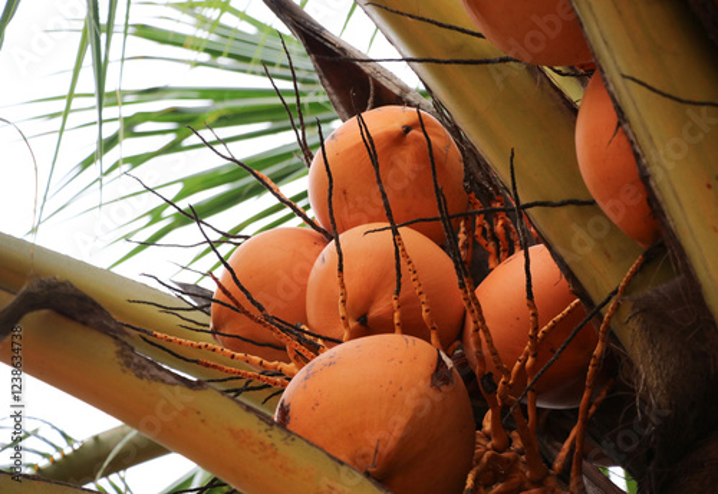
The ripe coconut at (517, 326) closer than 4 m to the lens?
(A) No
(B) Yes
(B) Yes
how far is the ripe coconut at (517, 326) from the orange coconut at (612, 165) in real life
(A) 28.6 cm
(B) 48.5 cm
(A) 28.6 cm
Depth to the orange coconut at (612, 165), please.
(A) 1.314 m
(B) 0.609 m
(A) 1.314 m
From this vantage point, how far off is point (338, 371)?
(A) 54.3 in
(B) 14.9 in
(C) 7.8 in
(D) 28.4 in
(A) 54.3 in
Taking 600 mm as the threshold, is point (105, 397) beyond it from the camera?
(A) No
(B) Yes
(B) Yes
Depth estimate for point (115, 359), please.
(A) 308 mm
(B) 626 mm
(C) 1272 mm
(C) 1272 mm
